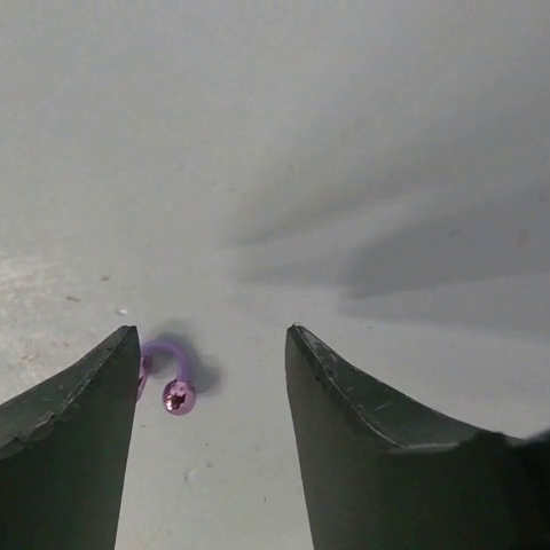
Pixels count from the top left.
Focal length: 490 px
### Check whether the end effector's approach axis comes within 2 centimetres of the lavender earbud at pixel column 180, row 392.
No

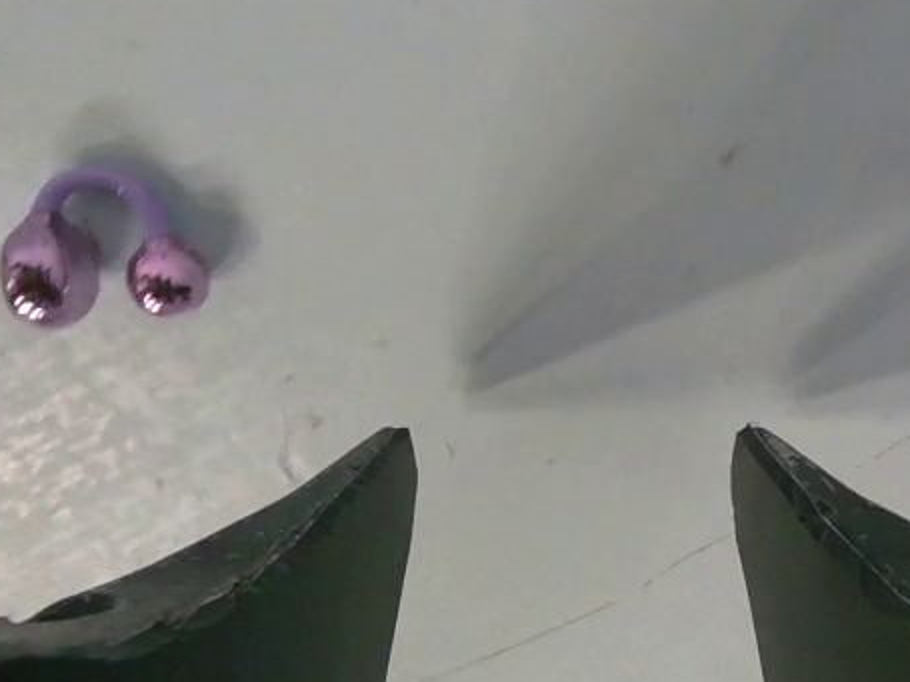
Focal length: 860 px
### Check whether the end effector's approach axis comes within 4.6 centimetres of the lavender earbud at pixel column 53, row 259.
No

